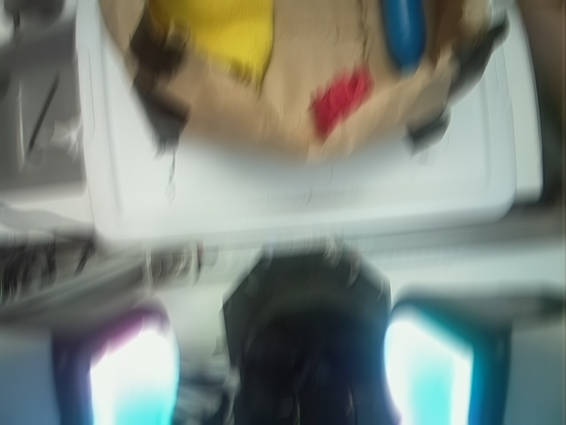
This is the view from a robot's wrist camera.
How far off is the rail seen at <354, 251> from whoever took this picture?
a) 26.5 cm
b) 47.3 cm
a)
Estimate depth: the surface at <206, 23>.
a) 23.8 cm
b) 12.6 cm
a)
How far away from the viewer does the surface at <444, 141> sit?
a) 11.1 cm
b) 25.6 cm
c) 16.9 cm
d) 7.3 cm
b)
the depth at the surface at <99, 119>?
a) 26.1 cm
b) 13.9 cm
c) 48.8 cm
a)
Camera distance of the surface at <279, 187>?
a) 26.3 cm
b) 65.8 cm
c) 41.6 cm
a)
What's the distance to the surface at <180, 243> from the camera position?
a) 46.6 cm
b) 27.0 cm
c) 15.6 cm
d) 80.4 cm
b)
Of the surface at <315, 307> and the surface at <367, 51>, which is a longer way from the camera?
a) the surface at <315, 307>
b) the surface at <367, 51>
b)
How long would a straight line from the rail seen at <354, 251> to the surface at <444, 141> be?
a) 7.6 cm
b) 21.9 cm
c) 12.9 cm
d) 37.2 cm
c)
